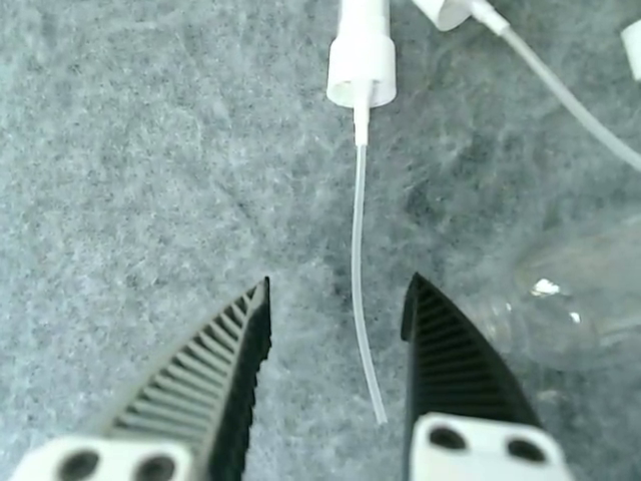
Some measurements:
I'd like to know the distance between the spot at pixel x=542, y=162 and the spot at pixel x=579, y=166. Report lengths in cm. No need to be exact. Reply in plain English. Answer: Estimated: 1 cm.
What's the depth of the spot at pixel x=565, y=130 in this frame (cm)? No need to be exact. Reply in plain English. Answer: 14 cm.
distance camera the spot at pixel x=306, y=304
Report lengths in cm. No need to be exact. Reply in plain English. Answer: 15 cm from the camera.
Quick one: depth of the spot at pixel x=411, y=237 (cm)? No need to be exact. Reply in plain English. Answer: Maybe 15 cm.
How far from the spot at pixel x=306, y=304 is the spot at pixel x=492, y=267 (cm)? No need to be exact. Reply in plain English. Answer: Straight line: 6 cm.
